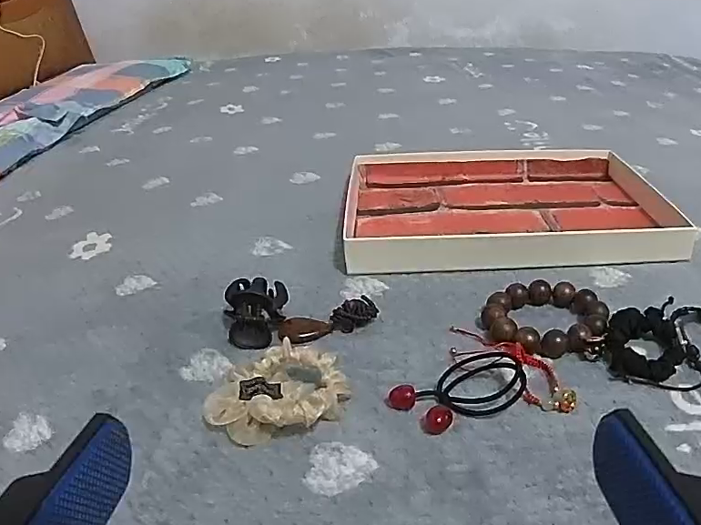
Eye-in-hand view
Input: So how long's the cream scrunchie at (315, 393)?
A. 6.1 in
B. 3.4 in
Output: B
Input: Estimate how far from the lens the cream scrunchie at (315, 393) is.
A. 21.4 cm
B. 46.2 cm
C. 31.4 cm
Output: C
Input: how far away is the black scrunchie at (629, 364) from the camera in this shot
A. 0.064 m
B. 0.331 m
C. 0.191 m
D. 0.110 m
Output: B
